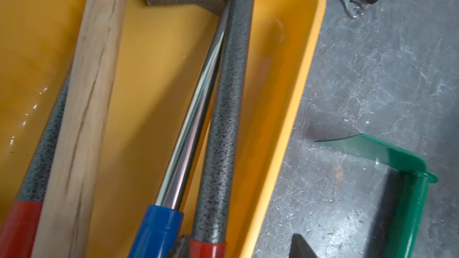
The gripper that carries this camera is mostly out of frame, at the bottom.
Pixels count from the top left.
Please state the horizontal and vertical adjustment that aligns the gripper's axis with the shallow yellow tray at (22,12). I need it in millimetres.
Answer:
It's 176 millimeters to the left and 105 millimeters up in the gripper's frame.
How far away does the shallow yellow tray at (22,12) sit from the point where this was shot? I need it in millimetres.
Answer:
156 millimeters or so.
